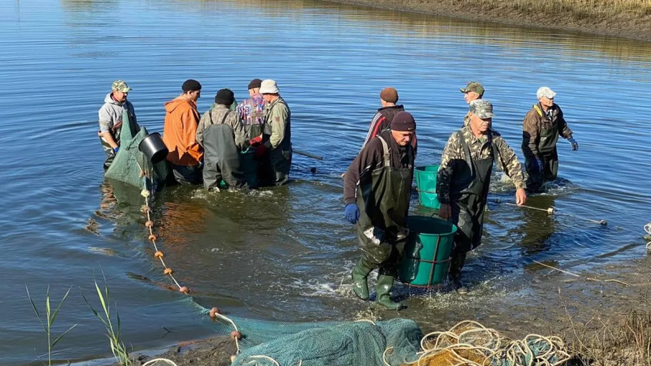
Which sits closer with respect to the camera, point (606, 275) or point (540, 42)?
point (606, 275)

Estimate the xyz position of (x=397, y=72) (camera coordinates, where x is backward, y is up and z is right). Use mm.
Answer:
(-22705, 3069, 1999)

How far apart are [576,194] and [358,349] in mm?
7579

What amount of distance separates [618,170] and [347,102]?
6619 mm

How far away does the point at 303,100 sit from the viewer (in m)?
19.0

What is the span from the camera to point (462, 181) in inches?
339

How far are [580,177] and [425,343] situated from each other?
798cm

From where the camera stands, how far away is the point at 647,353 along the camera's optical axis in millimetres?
6462

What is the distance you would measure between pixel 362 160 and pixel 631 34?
27.3 meters

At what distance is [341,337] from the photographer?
253 inches

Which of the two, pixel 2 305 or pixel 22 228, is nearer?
pixel 2 305

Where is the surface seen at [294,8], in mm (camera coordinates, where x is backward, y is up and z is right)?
(-38820, 8341, -1496)

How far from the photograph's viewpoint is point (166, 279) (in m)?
9.15

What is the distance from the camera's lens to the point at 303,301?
8.66 m

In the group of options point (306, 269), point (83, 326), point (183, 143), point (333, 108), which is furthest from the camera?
point (333, 108)

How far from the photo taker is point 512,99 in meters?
19.6

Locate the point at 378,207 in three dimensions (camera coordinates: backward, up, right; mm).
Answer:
(-7916, -236, 520)

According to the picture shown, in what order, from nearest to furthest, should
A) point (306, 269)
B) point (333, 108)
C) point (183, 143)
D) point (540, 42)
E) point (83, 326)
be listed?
1. point (83, 326)
2. point (306, 269)
3. point (183, 143)
4. point (333, 108)
5. point (540, 42)

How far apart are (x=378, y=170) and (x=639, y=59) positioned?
71.3 ft

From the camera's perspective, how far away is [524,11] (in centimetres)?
3602

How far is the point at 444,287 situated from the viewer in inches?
353

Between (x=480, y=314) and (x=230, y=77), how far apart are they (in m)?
14.1
